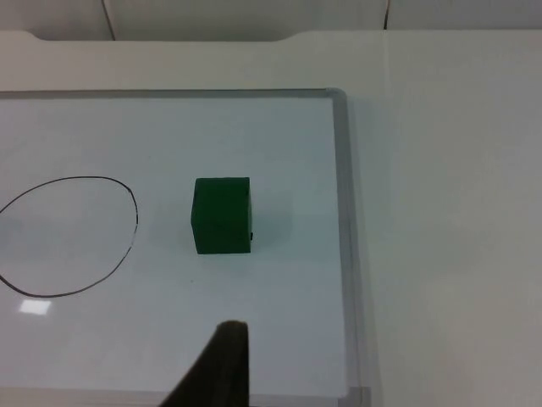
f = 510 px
[INFO] depth at the spot at (x=430, y=337): 16.3 in
[INFO] far object the spot at (x=134, y=270) vs the spot at (x=512, y=365): the spot at (x=134, y=270)
[INFO] the spot at (x=102, y=199) range from camera: 20.7 in
[INFO] the spot at (x=387, y=243) distance from lens: 18.8 in
[INFO] the spot at (x=240, y=153) depth: 22.2 in
[INFO] the spot at (x=102, y=199) to the spot at (x=242, y=50) dist: 12.0 in
